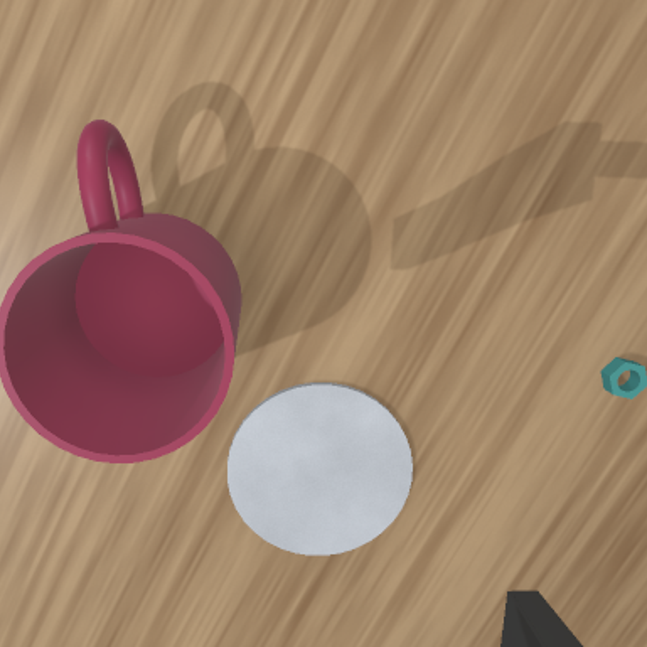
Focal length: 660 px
How far are the gripper fingertips from the mug at pixel (120, 322)?
A) 802 mm
B) 1651 mm
C) 389 mm
D) 189 mm
D
How far are the gripper fingertips from the coaster at pixel (319, 469)?
A) 292 mm
B) 190 mm
C) 123 mm
B
How far are the gripper fingertips from the nut at pixel (630, 384)?
A) 251 mm
B) 128 mm
C) 65 mm
A
How far are the gripper fingertips from the point at (556, 440)?
A) 135 mm
B) 238 mm
C) 421 mm
D) 76 mm
B
How far are the gripper fingertips from the point at (491, 317)?
A) 373 mm
B) 215 mm
B
How far are the gripper fingertips from the point at (474, 81)?
A) 240 mm
B) 434 mm
A
